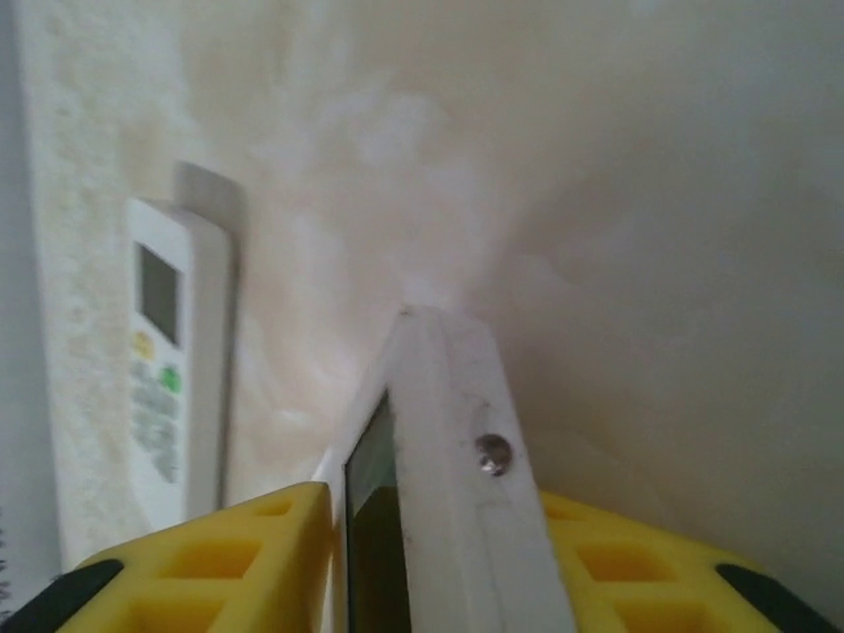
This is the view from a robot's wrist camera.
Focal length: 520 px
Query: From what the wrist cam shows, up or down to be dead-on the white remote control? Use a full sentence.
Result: To be aimed dead at the white remote control, I should move in my camera view up.
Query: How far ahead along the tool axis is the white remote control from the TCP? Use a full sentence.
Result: The gripper's remaining advance to be level with the white remote control is 7.9 cm.
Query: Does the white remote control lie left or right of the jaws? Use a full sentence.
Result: From the hand's current position, the white remote control is to the left.
